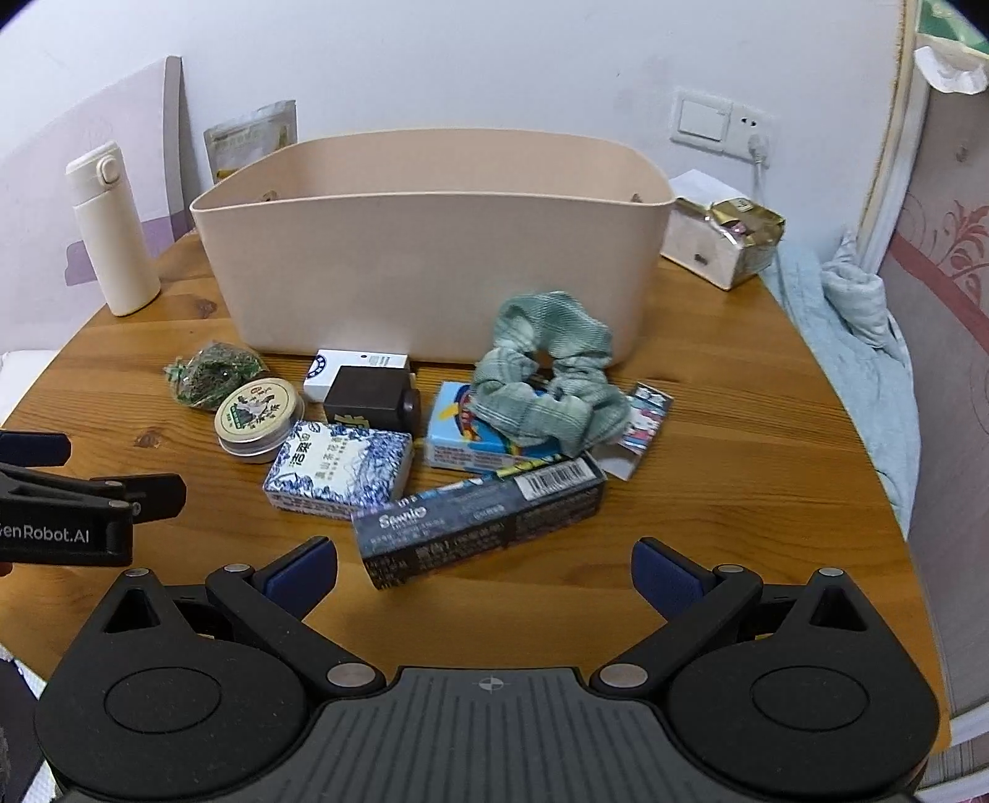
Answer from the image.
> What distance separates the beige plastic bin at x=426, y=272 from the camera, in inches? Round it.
9
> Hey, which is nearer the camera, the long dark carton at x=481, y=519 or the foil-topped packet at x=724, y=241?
long dark carton
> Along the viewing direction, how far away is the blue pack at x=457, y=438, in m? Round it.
0.22
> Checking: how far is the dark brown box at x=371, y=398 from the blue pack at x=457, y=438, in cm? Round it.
5
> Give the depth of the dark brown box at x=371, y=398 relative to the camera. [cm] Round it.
22
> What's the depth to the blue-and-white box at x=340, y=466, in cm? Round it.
20
